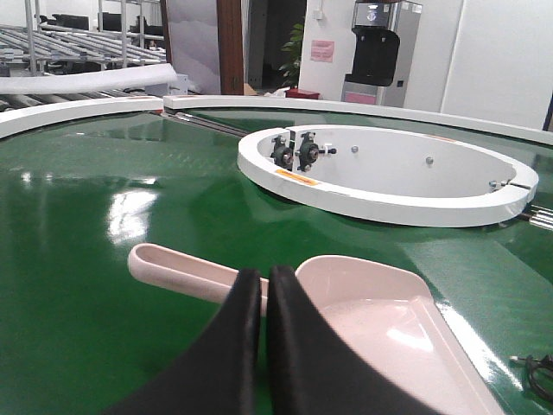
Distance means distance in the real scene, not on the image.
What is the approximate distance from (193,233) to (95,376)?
25.7 cm

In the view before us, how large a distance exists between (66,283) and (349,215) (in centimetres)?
39.3

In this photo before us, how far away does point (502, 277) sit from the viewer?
517 mm

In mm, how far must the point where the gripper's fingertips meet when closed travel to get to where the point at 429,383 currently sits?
281

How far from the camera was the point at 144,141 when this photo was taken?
992 millimetres

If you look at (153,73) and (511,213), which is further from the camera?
(153,73)

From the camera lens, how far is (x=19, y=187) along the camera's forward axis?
661 millimetres

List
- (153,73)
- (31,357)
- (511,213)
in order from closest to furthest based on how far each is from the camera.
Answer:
(31,357)
(511,213)
(153,73)

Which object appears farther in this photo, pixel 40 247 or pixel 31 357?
pixel 40 247

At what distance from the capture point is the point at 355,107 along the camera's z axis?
1.703 m

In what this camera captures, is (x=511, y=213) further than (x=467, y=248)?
Yes

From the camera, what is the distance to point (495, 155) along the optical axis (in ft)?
3.213

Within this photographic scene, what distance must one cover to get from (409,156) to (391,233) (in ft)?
1.980

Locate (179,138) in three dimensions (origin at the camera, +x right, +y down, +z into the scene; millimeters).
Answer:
(-207, -123, 1049)

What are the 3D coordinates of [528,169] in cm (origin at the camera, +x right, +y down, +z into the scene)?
(53.9, -4.1, 87.4)

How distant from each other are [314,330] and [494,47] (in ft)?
12.315

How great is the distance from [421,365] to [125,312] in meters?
0.262

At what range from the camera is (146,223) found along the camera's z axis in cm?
57.8

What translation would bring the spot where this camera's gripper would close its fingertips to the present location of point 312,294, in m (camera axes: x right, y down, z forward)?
(0.044, 0.066, 0.270)

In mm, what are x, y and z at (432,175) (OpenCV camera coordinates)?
(440, -34, 1116)

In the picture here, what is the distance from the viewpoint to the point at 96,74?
1.743 metres

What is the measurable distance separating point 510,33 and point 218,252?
3.458 metres

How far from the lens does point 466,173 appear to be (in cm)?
103.3

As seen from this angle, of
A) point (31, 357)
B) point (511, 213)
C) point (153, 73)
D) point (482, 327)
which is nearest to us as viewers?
point (31, 357)

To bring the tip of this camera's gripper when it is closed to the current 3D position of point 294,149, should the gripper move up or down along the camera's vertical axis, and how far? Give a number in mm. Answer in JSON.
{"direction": "up", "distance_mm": 132}

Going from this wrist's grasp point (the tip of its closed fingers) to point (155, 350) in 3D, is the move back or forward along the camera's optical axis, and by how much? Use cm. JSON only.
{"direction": "forward", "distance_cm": 23.0}

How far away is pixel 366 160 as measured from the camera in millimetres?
1180
